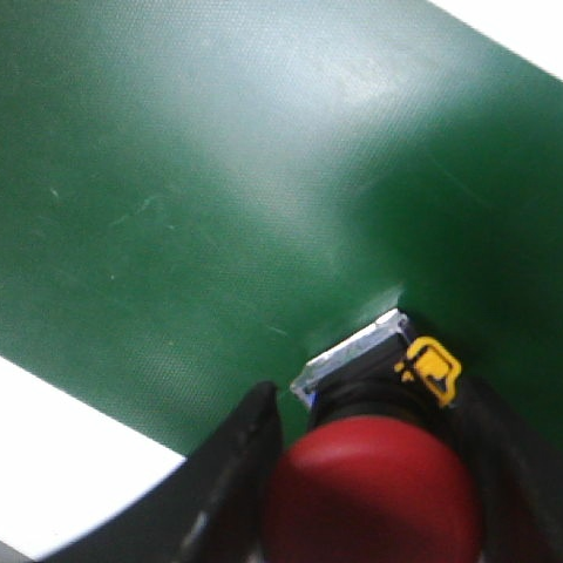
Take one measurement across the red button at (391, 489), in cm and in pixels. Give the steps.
Real size ≈ 3.3 cm
Endpoints: (269, 489), (474, 489)
Size in the image = 474 − 269 = 205 px
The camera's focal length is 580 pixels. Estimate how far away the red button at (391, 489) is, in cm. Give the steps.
Distance from the camera = focal length × real size / size in the image = 580 × 3.3 / 205 = 9.3 cm
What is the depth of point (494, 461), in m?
0.09
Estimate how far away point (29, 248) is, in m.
0.17
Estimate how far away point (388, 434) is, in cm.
9.2
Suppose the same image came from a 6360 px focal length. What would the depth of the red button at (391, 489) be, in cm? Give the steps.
Distance from the camera = focal length × real size / size in the image = 6360 × 3.3 / 205 = 102.4 cm
